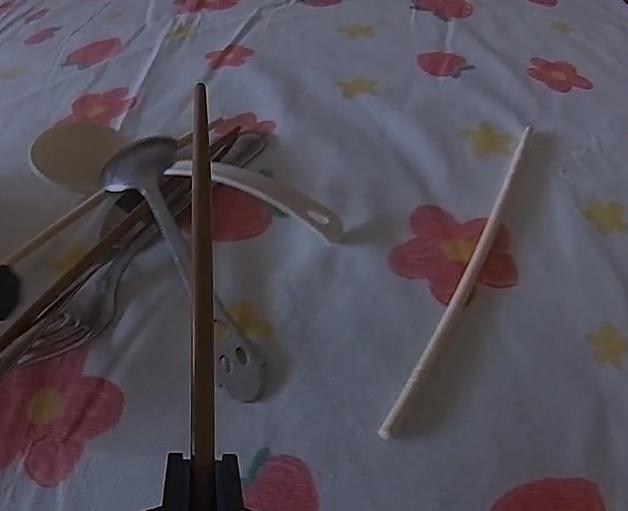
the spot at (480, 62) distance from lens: 34.2 cm
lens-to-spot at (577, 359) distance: 19.7 cm
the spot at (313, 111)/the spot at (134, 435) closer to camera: the spot at (134, 435)
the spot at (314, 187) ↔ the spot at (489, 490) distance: 15.8 cm
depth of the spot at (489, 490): 16.6 cm
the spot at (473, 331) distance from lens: 20.8 cm
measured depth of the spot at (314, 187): 26.6 cm
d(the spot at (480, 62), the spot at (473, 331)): 21.0 cm
